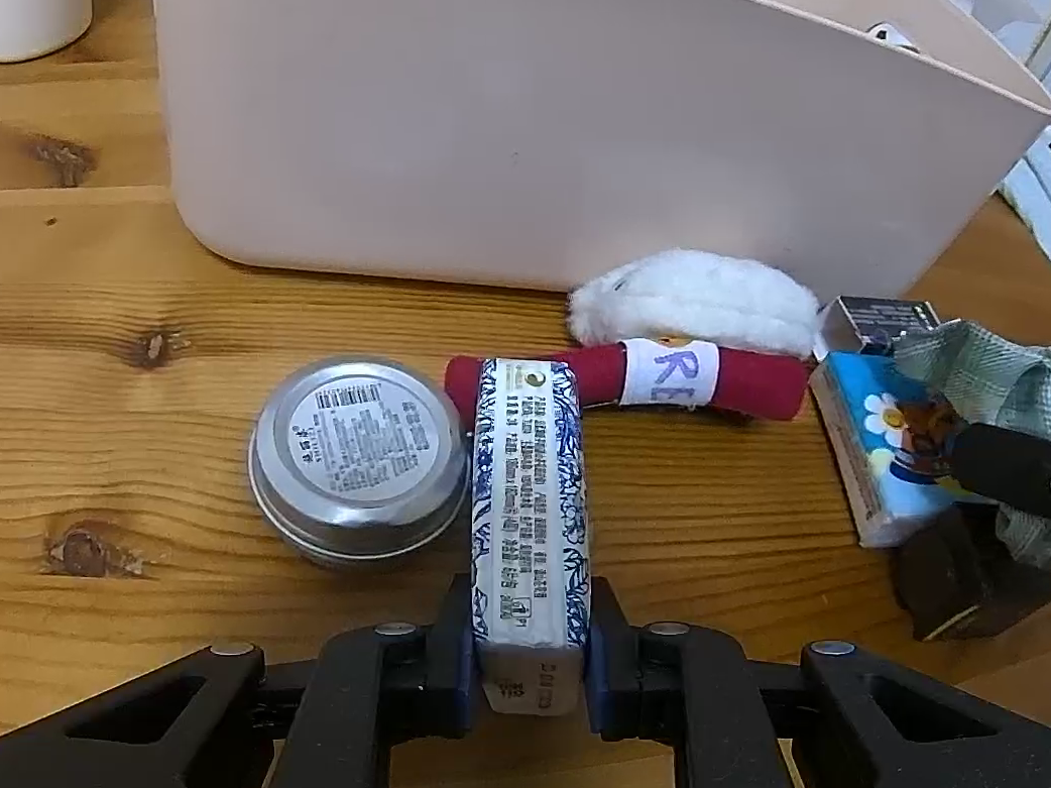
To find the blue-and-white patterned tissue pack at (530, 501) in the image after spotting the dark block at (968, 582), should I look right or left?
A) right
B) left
B
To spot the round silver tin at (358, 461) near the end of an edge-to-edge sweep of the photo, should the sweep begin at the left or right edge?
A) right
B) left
A
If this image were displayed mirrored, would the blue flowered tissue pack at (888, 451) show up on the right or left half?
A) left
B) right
A
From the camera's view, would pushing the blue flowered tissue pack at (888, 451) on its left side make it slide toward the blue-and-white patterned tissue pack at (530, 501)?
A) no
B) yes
A
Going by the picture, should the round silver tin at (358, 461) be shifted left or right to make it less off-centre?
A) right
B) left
A
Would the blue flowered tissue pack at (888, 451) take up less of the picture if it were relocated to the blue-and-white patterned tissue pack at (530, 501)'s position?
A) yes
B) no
B
